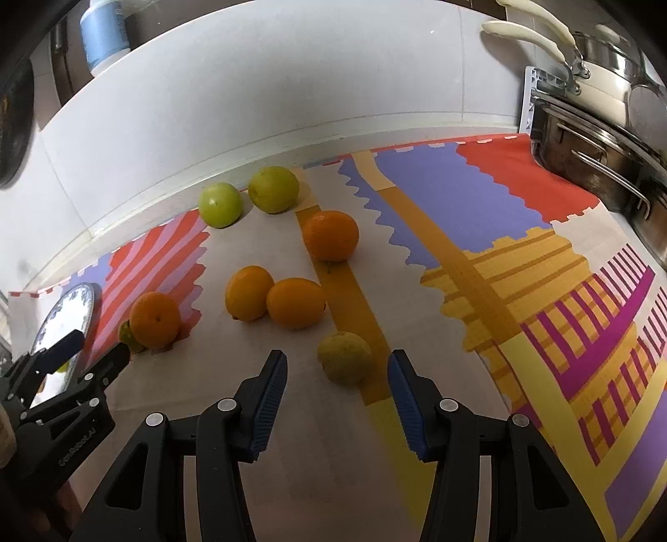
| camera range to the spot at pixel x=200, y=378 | 144 mm |
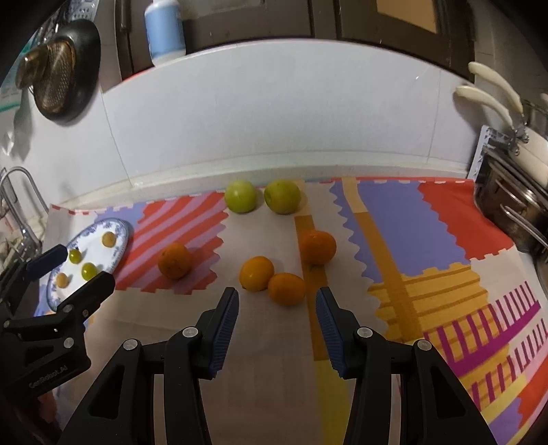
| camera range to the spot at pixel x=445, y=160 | 310 mm |
